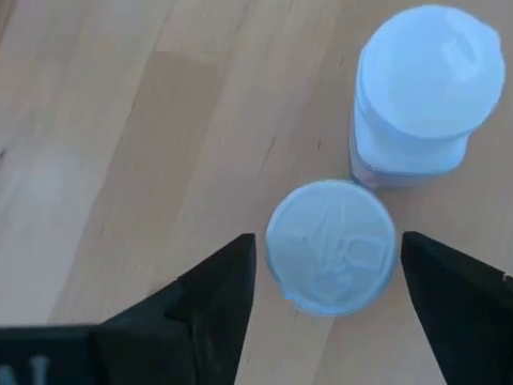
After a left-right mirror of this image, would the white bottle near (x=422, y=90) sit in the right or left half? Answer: left
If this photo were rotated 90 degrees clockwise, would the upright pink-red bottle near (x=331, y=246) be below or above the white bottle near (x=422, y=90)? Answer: above
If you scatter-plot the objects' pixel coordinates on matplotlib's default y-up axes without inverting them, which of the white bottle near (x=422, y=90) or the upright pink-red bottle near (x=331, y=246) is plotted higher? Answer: the upright pink-red bottle
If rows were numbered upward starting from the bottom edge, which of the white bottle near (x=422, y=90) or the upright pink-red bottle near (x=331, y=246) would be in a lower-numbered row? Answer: the upright pink-red bottle
